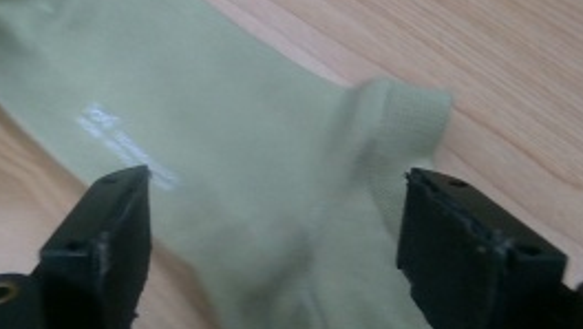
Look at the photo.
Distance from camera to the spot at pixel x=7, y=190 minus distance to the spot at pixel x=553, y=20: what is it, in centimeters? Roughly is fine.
Around -4 centimetres.
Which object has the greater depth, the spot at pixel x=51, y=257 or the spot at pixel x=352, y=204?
The spot at pixel x=352, y=204.
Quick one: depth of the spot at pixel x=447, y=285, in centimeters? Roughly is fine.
Around 9 centimetres.
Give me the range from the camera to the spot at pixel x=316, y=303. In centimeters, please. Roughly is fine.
Around 14 centimetres.
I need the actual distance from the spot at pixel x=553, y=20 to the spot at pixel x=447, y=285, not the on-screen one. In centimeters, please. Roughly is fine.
Around 14 centimetres.
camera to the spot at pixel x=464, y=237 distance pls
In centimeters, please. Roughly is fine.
Around 8 centimetres.
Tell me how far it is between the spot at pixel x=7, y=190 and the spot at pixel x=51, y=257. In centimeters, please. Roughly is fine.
Around 10 centimetres.
